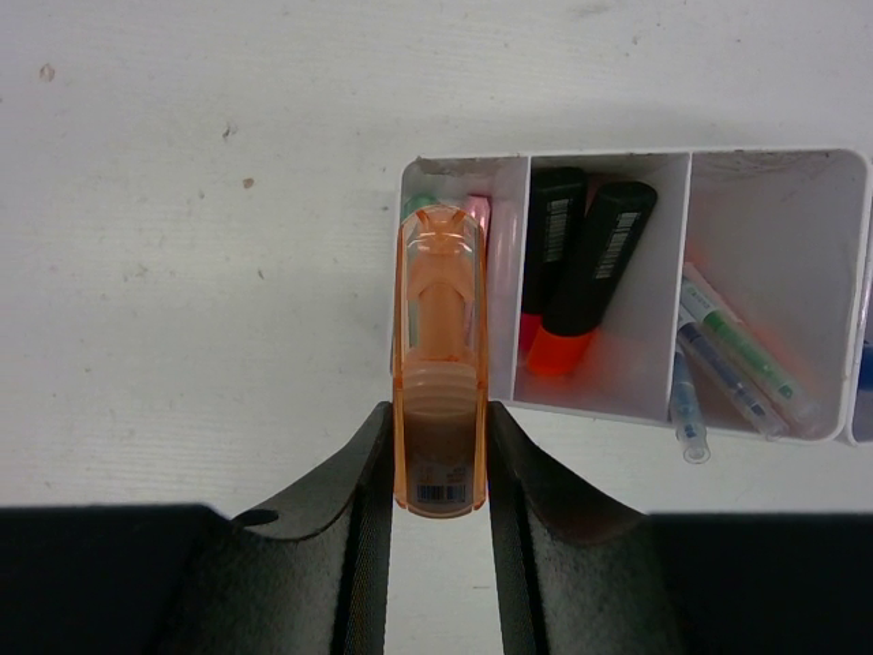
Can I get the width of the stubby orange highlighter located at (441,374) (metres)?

0.023

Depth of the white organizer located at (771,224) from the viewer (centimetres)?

19.2

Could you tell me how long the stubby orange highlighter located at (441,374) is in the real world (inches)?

3.0

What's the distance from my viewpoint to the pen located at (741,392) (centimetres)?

18.6

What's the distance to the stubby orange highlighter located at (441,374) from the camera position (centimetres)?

12.9

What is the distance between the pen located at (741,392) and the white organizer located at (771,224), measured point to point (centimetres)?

6.2

